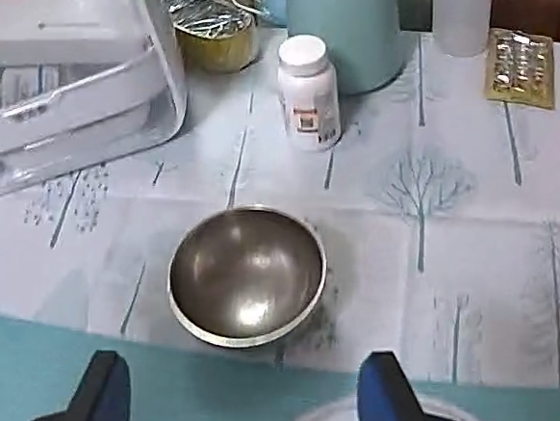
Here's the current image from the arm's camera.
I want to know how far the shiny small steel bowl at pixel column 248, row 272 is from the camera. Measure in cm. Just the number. 42.6
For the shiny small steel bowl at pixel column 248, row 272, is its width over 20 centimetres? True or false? false
